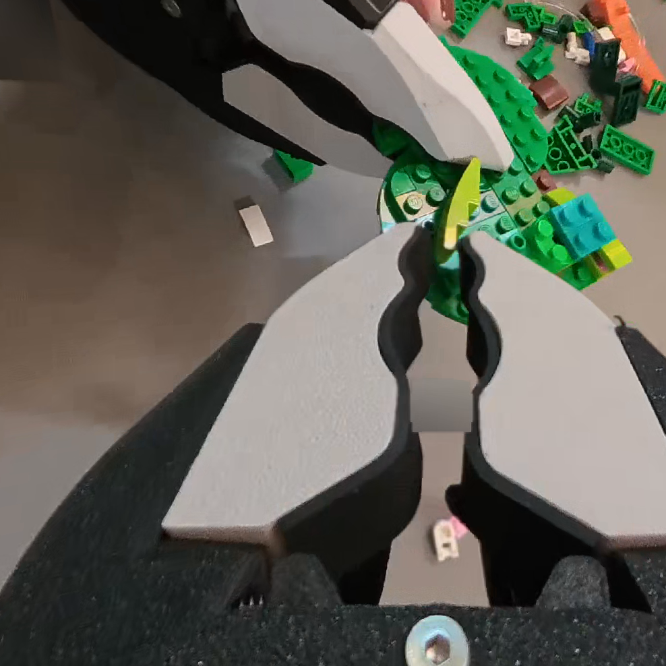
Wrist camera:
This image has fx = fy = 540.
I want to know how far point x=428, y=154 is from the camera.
Around 15.4cm
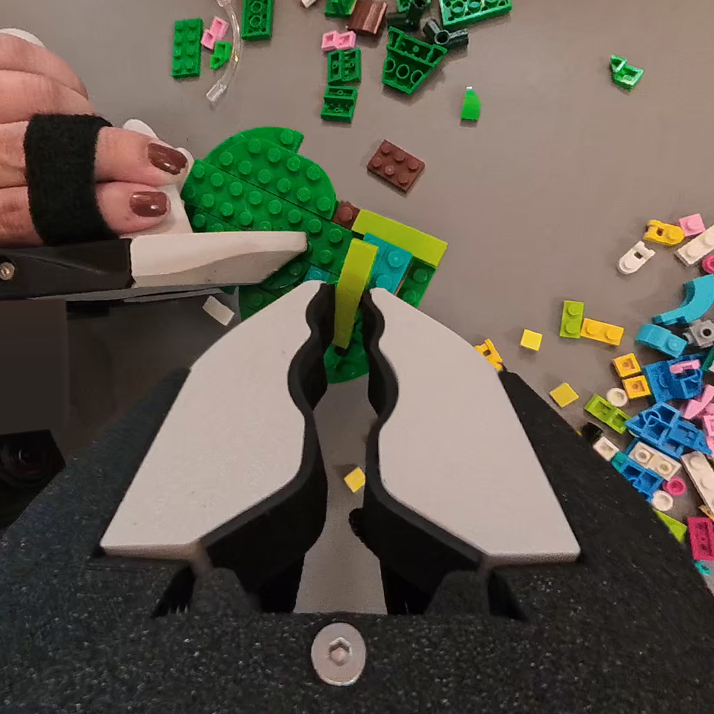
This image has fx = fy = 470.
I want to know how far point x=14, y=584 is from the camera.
Around 5.9cm
